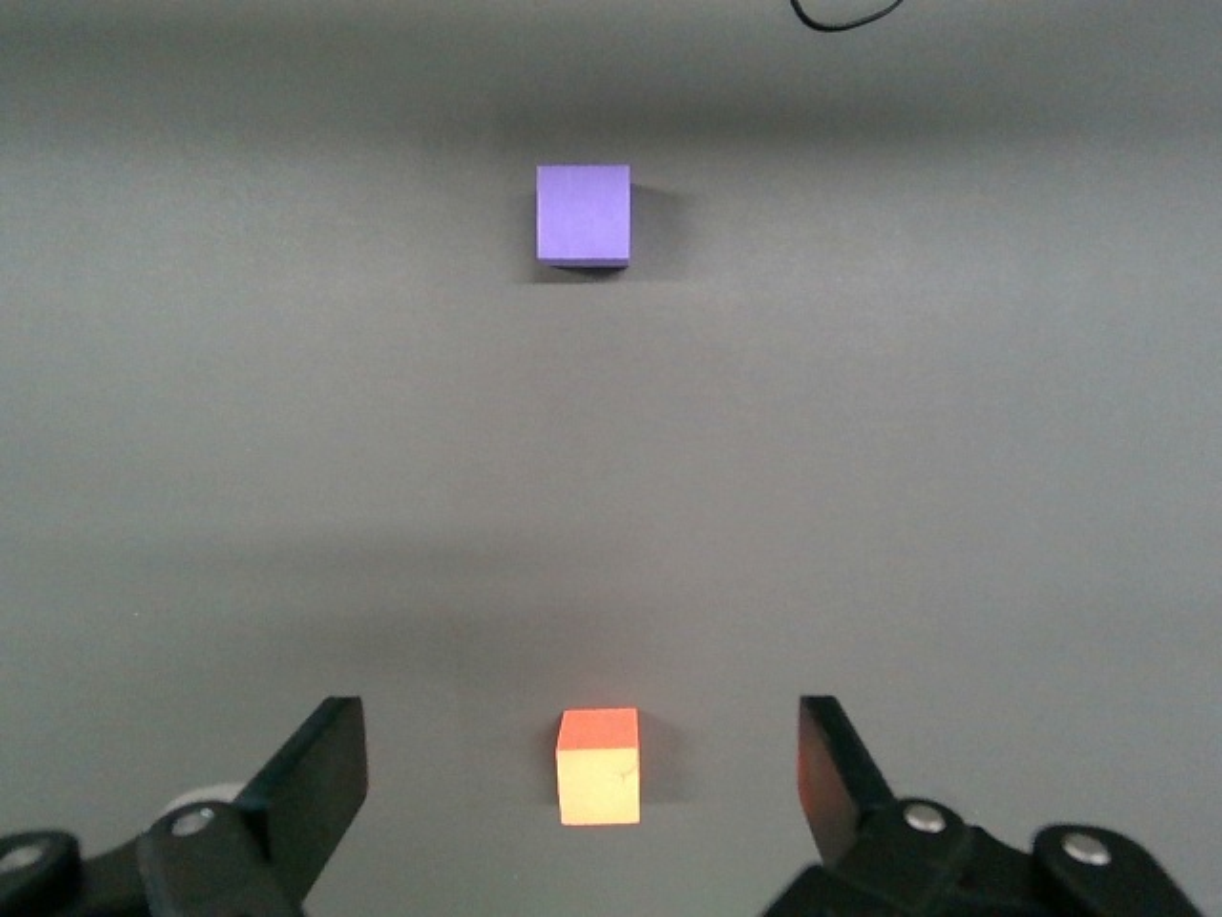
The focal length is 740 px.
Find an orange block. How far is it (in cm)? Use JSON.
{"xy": [596, 767], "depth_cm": 54.6}
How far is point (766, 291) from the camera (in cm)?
54.8
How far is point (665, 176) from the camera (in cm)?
53.7
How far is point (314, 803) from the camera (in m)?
0.129
